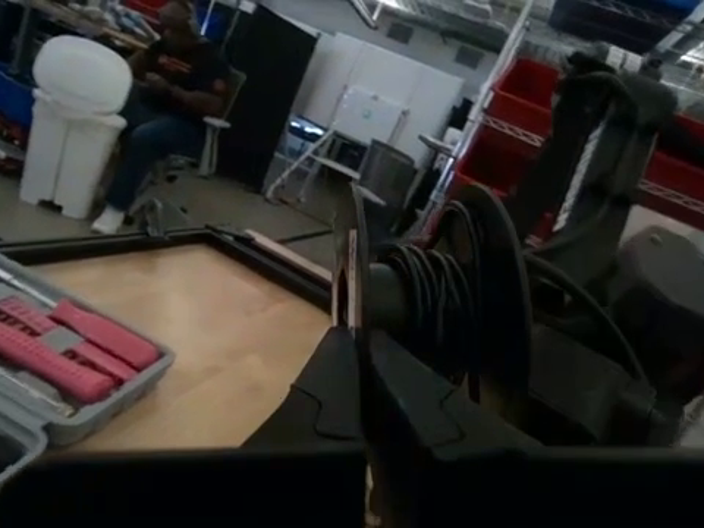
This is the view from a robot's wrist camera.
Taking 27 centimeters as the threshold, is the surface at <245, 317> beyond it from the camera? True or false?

True.

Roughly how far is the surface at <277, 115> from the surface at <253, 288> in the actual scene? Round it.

352 centimeters.

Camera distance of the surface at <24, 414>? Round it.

25 centimeters.

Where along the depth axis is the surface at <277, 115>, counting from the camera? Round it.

388 centimeters.

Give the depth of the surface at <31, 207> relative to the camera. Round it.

246 centimeters.

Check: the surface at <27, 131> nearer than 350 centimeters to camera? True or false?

True.

